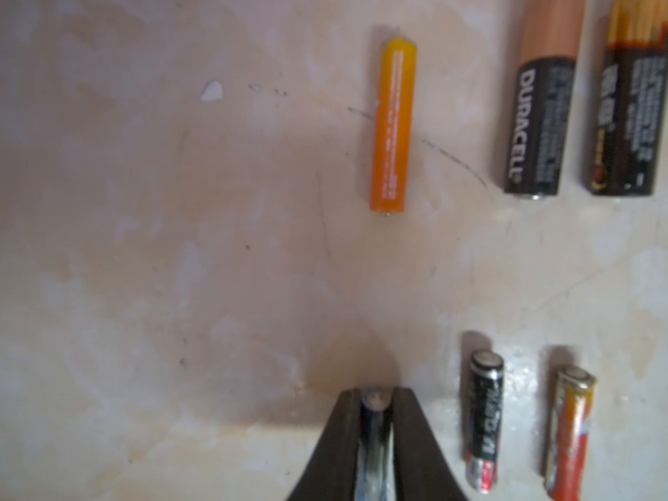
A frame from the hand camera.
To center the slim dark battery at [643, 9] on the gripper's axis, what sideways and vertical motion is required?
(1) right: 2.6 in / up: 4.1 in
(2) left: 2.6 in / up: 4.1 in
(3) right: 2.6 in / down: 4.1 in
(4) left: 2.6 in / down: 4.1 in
1
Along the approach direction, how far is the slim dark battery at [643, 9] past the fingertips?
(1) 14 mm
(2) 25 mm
2
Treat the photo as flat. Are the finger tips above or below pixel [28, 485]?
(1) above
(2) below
1
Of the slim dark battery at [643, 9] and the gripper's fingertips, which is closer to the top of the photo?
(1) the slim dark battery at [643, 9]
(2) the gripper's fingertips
1
